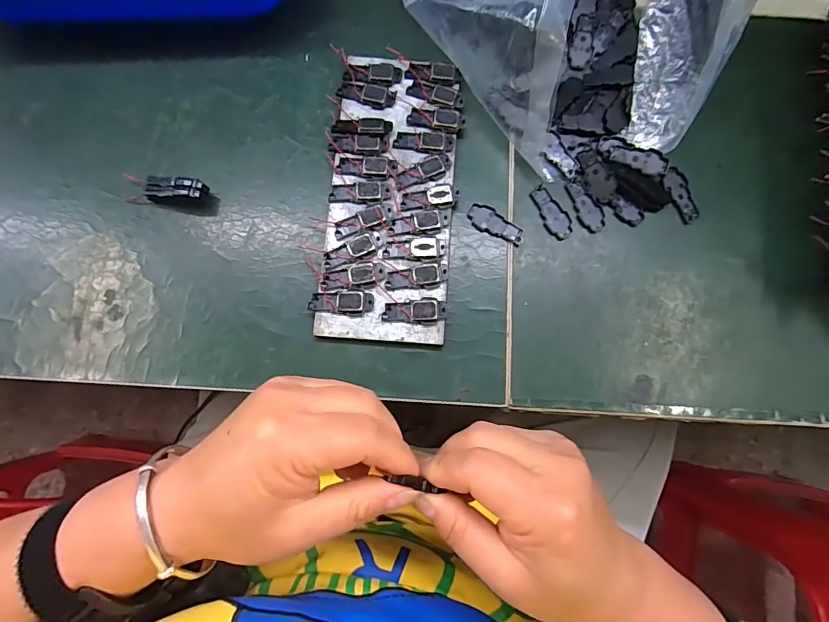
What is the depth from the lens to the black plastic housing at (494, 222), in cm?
28.6
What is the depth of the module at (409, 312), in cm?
26.7
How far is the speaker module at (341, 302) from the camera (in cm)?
26.7
